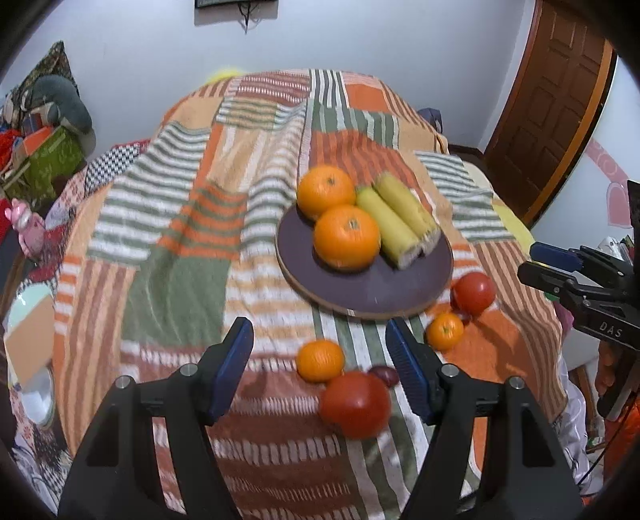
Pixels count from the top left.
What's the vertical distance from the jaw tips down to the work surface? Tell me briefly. The drop is 2.9 inches.
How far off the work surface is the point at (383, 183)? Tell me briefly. Its height is 1.3 inches.
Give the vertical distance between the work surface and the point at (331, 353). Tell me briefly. It's 1.0 inches up.
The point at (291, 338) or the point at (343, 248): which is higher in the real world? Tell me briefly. The point at (343, 248) is higher.
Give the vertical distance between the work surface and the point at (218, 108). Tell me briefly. It's 1.4 inches up.
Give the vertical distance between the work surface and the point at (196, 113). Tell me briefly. Its height is 1.5 inches.
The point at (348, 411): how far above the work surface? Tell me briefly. Its height is 1.6 inches.
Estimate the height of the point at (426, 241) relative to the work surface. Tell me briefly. Its height is 0.9 inches.
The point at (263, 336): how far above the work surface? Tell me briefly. Its height is 0.0 inches.
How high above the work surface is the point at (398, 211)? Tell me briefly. Its height is 1.0 inches.
